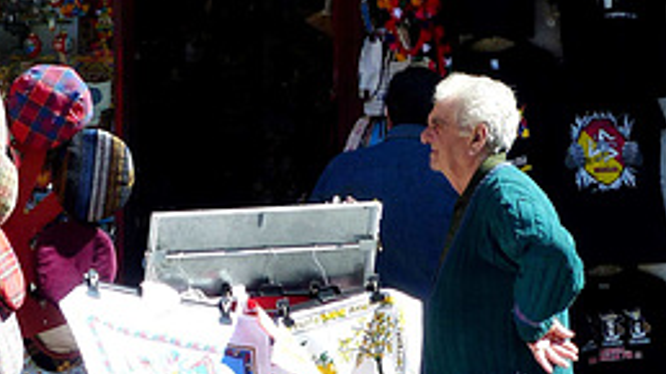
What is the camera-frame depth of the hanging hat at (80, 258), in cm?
672.7
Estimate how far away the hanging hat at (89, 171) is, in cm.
661.3
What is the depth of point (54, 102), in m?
6.680
